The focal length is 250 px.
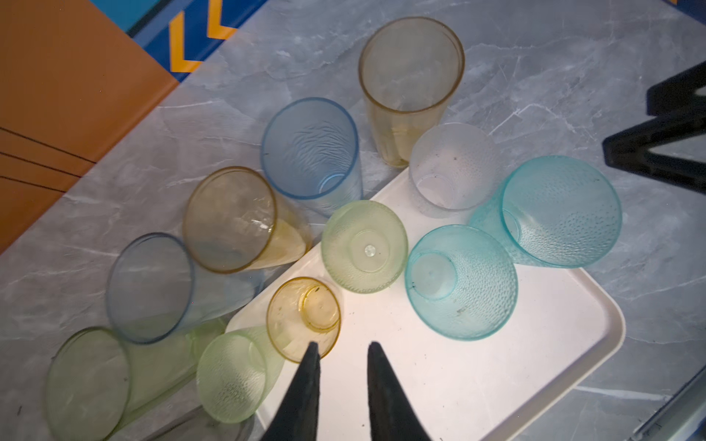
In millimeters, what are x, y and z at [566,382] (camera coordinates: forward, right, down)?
(250, 226, 157)

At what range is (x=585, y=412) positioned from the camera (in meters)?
0.251

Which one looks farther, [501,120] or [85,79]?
[85,79]

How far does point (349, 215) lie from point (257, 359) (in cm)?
15.4

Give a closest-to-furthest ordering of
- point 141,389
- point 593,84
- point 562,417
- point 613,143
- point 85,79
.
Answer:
point 613,143 → point 141,389 → point 562,417 → point 593,84 → point 85,79

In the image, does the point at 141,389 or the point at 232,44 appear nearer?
the point at 141,389

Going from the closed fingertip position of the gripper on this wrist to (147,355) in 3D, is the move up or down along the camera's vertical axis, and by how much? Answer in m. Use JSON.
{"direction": "down", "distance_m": 0.059}

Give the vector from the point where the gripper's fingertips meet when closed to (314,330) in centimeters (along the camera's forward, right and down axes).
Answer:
(20.4, -3.5, 7.7)

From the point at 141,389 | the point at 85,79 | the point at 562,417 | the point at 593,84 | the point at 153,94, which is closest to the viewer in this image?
the point at 141,389

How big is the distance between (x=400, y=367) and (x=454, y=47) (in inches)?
11.93

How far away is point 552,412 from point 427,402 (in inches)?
4.94

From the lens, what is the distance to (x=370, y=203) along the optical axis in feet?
0.731

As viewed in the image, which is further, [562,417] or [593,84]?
[593,84]

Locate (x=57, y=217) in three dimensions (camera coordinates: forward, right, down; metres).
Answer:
(0.412, -0.478, 0.002)

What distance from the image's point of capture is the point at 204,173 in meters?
0.378

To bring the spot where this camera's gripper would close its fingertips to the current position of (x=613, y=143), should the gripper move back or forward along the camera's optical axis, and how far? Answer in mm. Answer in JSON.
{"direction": "forward", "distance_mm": 27}

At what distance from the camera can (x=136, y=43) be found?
1.211 feet

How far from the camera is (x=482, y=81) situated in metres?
0.332

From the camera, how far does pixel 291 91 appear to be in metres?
0.379

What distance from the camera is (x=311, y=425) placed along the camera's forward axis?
6.8 cm

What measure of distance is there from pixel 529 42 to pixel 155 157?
0.570 metres

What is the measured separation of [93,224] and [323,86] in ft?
1.379

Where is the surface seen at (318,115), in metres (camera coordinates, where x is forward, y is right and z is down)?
(0.220, -0.023, -0.084)

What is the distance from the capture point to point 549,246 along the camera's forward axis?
0.184 meters

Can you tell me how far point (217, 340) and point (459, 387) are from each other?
0.261m

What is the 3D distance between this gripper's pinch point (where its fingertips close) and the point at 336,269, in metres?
0.129

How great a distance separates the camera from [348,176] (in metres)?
0.191
